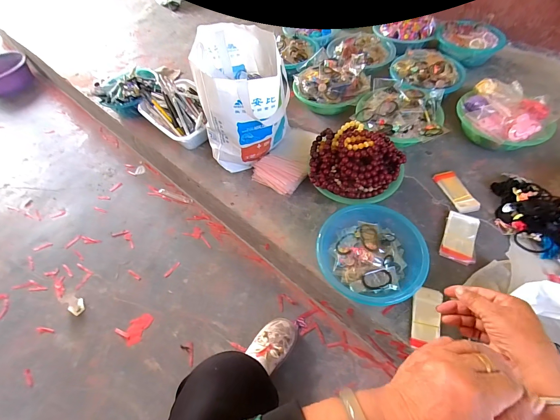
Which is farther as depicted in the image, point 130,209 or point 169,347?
point 130,209

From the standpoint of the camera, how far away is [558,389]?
0.268 meters

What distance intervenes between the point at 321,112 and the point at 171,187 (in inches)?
24.64

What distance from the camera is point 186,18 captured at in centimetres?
145.6

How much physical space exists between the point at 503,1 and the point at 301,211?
1.128 metres

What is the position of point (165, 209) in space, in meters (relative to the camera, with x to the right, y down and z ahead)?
(-0.414, -0.001, 1.028)

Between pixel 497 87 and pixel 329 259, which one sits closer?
pixel 329 259

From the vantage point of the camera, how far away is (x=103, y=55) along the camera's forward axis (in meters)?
1.286

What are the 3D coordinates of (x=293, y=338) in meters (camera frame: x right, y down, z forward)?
(0.035, 0.332, 0.737)

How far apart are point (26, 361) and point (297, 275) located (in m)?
0.783

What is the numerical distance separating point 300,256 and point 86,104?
1.351m

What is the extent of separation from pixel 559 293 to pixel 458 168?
40.4 cm

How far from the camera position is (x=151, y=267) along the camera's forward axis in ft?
2.979

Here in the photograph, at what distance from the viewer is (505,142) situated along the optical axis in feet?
2.473

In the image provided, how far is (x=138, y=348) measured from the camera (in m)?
0.777

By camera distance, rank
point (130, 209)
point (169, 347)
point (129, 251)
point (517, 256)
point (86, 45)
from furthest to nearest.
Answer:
point (86, 45), point (130, 209), point (129, 251), point (169, 347), point (517, 256)

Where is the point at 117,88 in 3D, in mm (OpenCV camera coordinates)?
(-568, -426, 998)

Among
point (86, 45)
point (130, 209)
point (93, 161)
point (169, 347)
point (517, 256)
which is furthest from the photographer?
point (86, 45)

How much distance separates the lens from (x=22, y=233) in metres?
0.998

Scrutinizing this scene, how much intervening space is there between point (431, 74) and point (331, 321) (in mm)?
805

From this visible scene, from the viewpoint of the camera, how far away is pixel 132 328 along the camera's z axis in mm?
811

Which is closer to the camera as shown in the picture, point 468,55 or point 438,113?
point 438,113

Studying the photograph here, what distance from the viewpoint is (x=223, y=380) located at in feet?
1.040
